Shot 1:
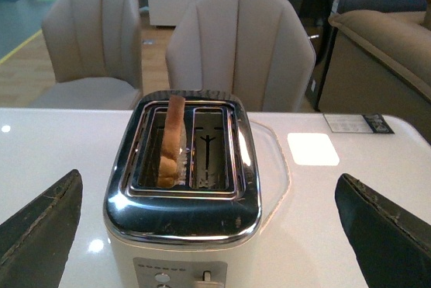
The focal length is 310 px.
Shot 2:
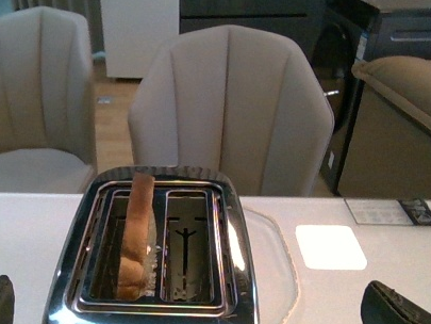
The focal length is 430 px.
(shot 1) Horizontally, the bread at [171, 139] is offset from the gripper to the left.
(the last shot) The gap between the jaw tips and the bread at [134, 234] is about 0.227 m.
